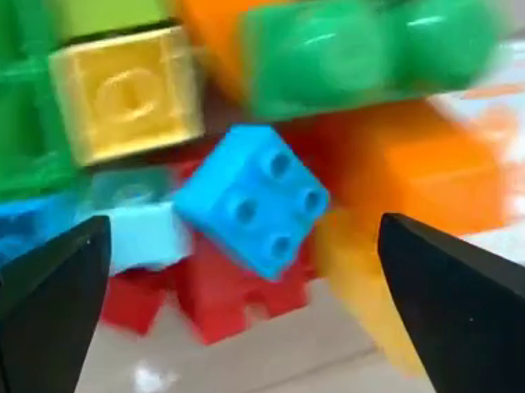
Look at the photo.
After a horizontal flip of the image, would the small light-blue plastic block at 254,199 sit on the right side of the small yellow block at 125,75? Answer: No
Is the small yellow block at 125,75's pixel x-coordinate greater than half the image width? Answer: No
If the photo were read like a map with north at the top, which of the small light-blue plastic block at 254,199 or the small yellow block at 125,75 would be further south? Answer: The small light-blue plastic block
